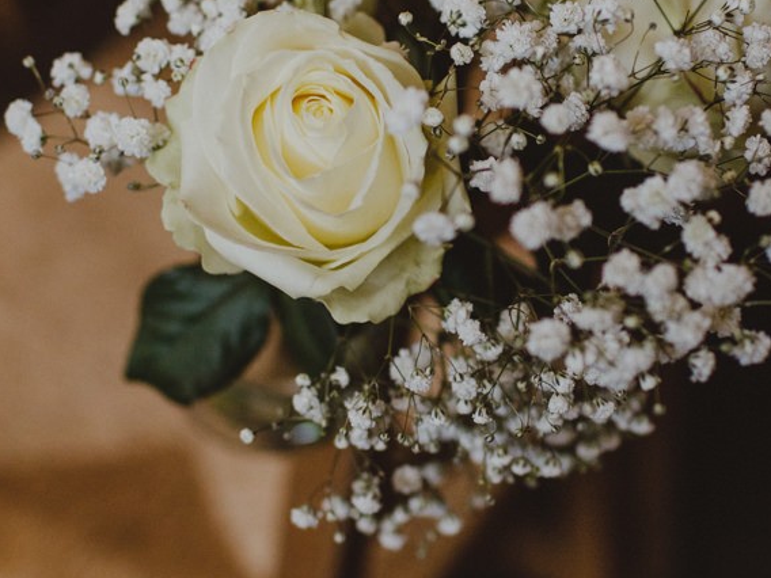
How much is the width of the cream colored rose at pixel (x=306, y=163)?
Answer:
About 80 mm
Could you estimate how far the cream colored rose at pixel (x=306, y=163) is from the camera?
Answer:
About 636 mm
